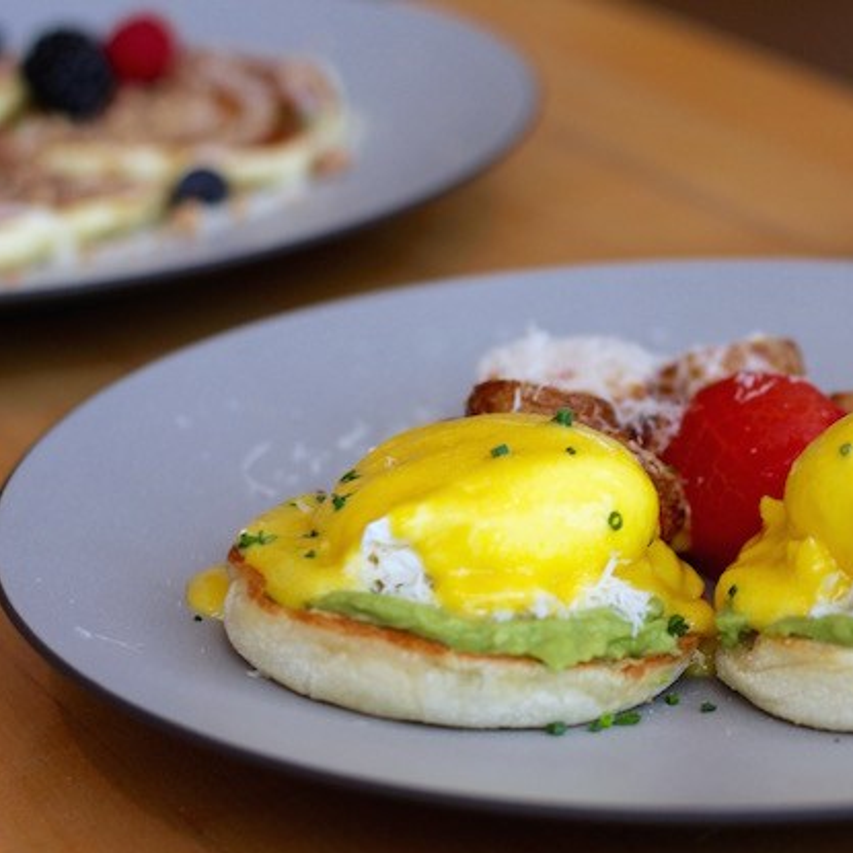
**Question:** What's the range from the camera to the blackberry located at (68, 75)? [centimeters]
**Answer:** 87.1

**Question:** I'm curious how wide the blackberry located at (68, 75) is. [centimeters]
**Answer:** 2.3

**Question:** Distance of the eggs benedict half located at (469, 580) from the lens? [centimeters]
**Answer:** 54.3

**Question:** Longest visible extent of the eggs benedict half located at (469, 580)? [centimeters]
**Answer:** 8.6

